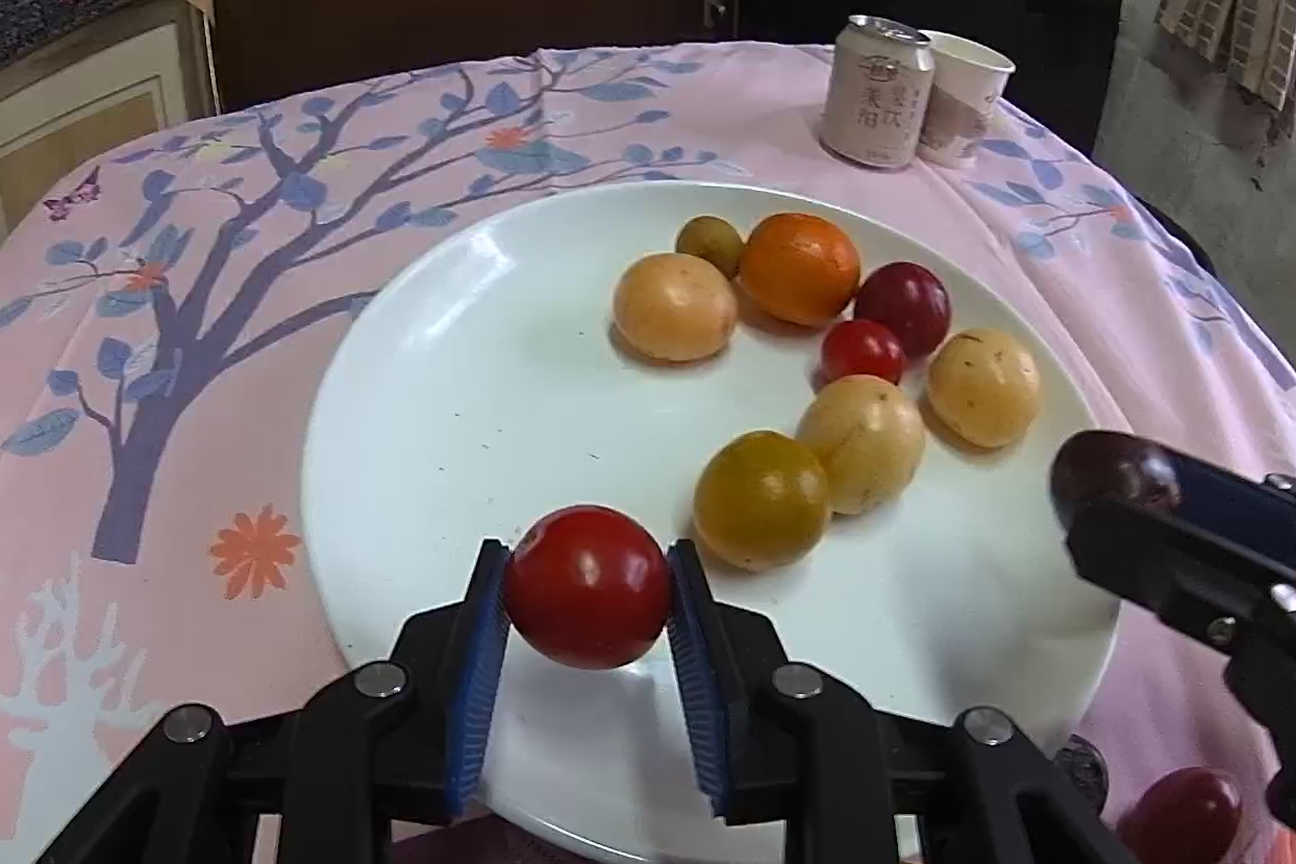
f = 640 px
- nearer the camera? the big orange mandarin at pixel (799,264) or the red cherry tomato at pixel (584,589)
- the red cherry tomato
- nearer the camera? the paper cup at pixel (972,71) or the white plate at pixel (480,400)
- the white plate
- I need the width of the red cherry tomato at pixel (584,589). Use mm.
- 29 mm
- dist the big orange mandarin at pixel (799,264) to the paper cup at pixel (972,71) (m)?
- 0.251 m
